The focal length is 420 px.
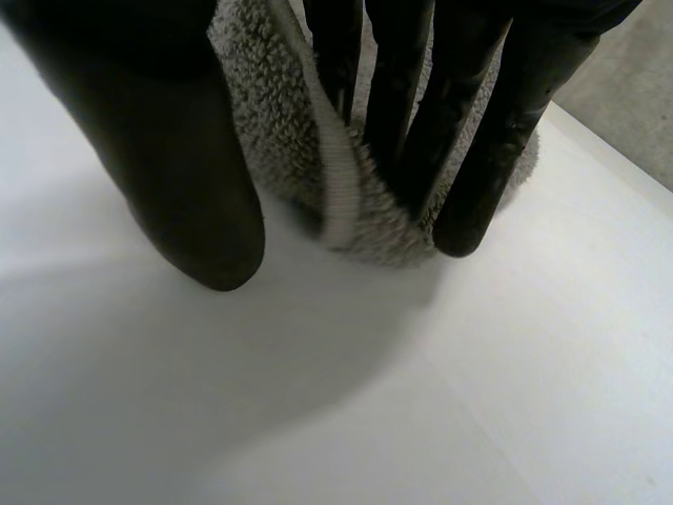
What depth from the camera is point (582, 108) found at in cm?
53.9

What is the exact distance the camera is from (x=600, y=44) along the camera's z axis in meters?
0.51

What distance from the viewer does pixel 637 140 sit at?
1.655 feet

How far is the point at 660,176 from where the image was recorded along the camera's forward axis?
1.623 ft

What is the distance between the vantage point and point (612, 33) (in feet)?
1.65

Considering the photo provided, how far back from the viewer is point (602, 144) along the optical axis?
498 millimetres

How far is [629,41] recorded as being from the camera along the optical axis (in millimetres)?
492

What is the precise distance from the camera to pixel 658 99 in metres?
0.48

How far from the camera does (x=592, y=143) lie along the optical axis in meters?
0.48
